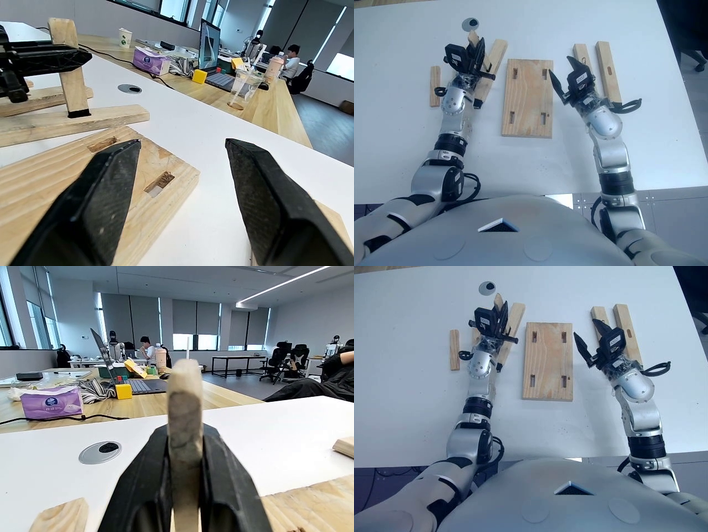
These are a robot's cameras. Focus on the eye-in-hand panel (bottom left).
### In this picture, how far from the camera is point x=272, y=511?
120 millimeters

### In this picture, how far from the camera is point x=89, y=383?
561 millimeters

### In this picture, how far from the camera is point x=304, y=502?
127 millimeters

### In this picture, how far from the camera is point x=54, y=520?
118 millimeters

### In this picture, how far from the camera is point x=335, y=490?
139 millimeters

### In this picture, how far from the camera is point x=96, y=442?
230 millimeters

